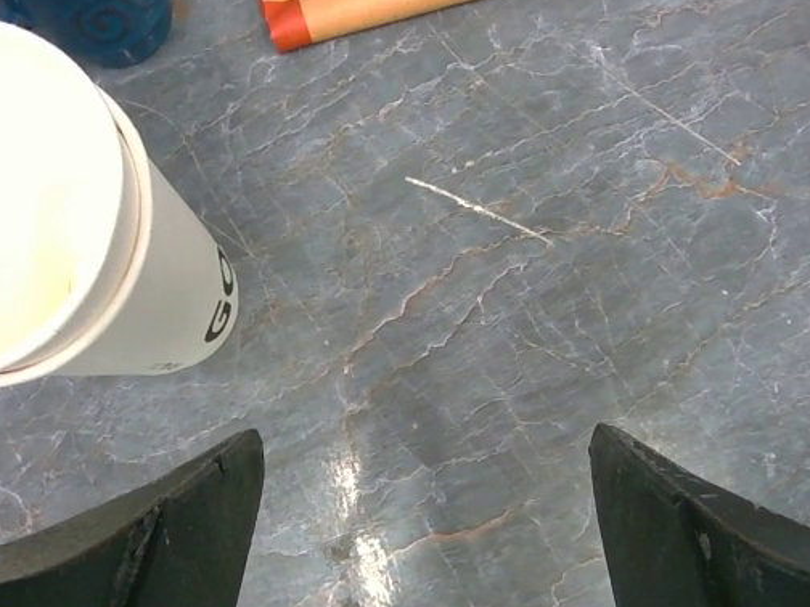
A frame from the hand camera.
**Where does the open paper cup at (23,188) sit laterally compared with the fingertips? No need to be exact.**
left 94 mm

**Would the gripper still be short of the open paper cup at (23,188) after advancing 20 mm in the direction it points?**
yes

